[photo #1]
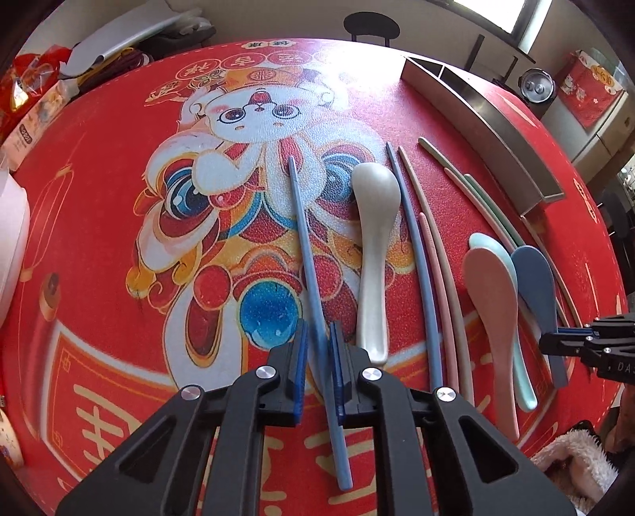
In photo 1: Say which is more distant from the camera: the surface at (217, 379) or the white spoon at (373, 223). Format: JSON {"result": "white spoon at (373, 223)"}
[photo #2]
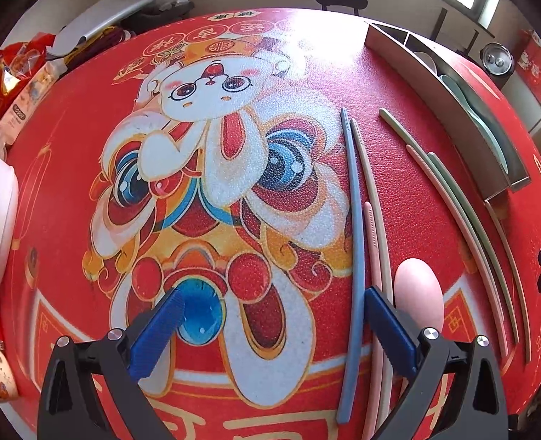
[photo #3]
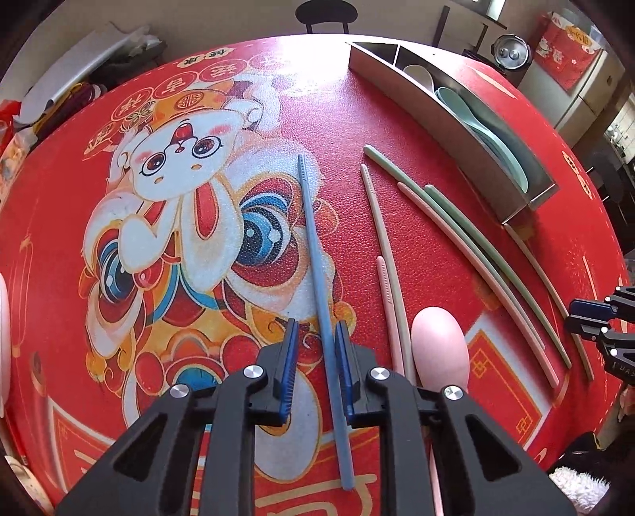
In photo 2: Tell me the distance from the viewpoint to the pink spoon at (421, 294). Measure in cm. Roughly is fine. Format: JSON {"result_cm": 10}
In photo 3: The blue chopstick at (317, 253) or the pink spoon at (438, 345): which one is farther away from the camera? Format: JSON {"result": "blue chopstick"}
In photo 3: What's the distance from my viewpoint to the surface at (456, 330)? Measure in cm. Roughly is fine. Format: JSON {"result_cm": 12}
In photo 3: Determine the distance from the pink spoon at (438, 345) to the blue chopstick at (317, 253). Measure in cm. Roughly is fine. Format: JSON {"result_cm": 9}
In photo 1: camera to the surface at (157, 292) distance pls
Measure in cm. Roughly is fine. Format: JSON {"result_cm": 13}
